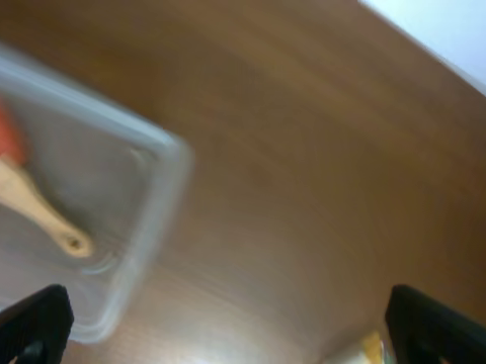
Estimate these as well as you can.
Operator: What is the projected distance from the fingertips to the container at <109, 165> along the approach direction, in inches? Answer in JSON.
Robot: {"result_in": 10.5}
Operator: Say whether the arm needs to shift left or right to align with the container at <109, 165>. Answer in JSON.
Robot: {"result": "left"}
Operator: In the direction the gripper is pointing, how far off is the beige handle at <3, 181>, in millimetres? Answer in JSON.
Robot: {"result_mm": 221}
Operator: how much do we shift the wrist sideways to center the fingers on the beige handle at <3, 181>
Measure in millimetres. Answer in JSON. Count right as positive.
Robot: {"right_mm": -221}
